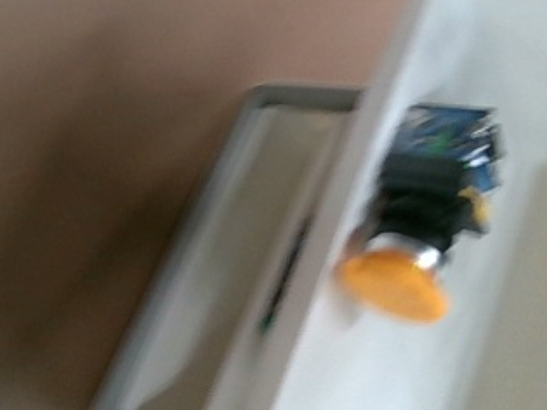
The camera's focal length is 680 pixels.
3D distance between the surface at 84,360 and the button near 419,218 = 26.5 cm
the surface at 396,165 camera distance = 27.6 cm
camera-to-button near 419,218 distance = 27.0 cm
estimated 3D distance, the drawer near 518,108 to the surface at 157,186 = 23.5 cm
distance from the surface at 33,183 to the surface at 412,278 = 22.8 cm
